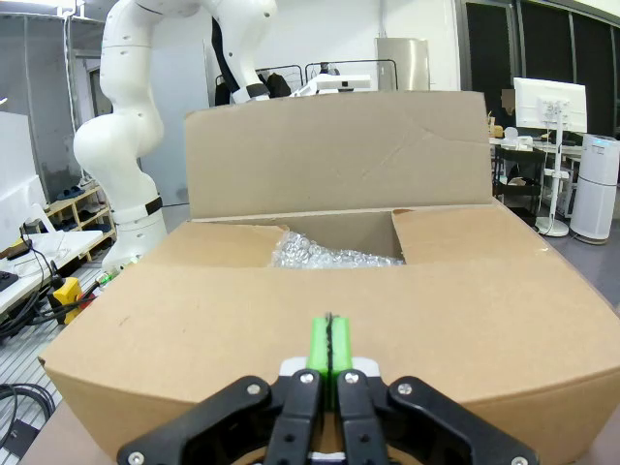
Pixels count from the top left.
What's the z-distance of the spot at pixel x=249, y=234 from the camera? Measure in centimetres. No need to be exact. 33
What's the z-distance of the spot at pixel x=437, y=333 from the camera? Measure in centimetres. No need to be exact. 16
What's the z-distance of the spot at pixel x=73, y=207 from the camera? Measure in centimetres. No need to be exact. 256
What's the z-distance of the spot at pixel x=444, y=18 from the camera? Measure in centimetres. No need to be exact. 329
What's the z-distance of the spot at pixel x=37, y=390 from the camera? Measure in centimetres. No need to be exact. 40
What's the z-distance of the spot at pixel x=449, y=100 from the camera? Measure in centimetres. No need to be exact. 32
